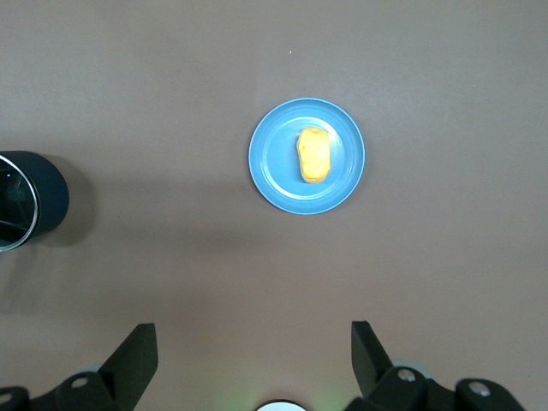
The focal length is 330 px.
### What's the distance between the gripper's fingertips and the plate @ (275, 167) (m)? Format: JSON
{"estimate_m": 0.44}

